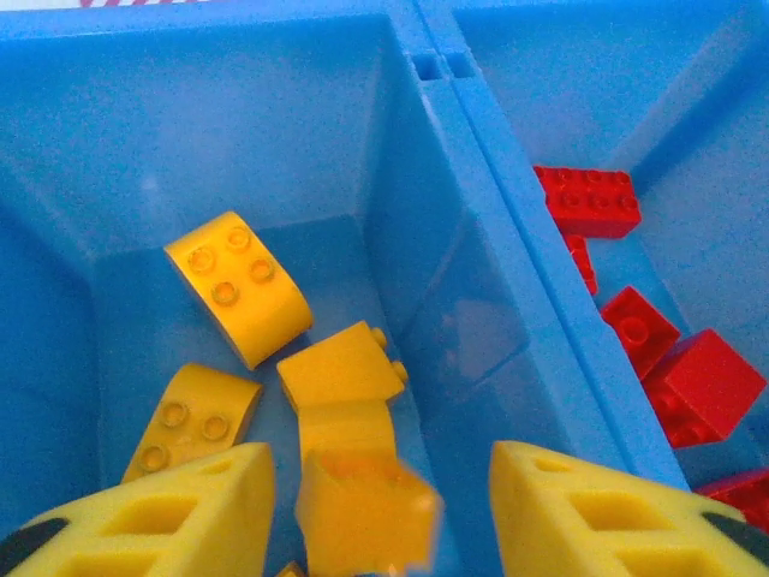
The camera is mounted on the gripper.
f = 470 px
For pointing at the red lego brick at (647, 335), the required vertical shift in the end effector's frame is down.
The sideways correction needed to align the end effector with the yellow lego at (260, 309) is 4.5 cm to the left.
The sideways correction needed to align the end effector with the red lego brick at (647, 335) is 11.9 cm to the right.
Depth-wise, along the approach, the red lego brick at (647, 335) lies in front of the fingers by 11.0 cm.
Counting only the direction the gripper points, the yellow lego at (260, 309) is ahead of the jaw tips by 8.8 cm.
